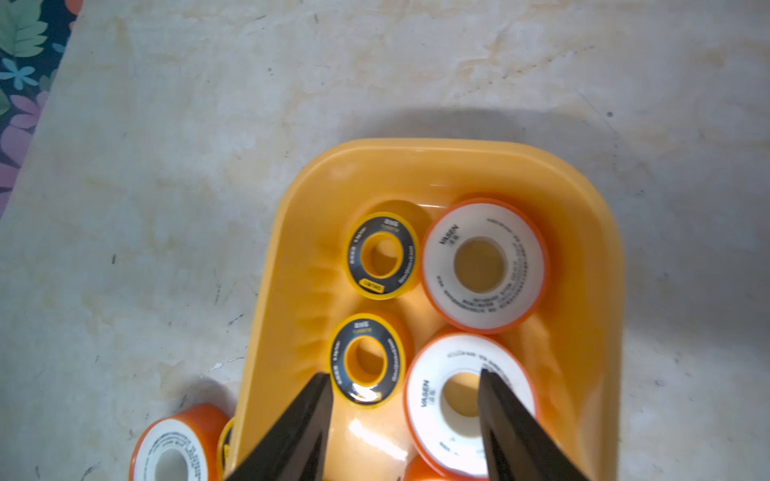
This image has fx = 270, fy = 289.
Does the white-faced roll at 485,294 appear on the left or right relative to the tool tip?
Right.
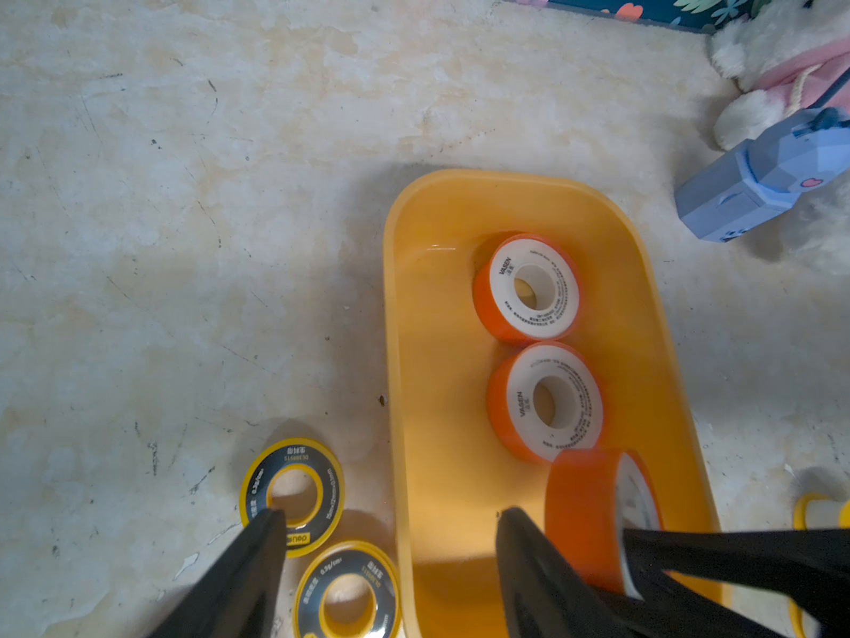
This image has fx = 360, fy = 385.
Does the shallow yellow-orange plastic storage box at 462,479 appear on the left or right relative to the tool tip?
Right.
